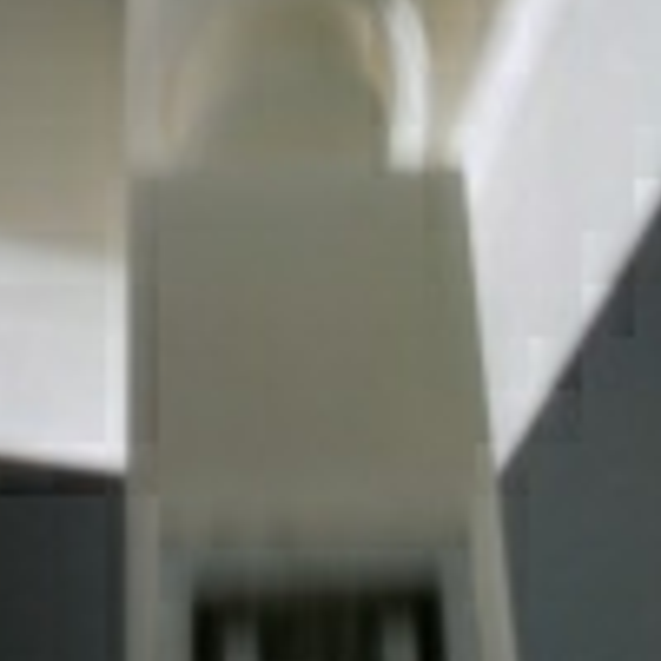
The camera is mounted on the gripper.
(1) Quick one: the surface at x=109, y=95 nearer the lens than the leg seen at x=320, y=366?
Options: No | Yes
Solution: No
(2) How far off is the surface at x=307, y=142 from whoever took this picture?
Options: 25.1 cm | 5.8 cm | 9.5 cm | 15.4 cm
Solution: 9.5 cm
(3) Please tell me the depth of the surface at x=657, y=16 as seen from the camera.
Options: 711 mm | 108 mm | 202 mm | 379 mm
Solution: 108 mm
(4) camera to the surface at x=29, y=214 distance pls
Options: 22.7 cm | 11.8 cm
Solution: 11.8 cm
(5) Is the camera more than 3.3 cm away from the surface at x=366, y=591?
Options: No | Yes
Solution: Yes
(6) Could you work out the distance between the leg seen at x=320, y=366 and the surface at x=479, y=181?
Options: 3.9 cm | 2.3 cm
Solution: 3.9 cm
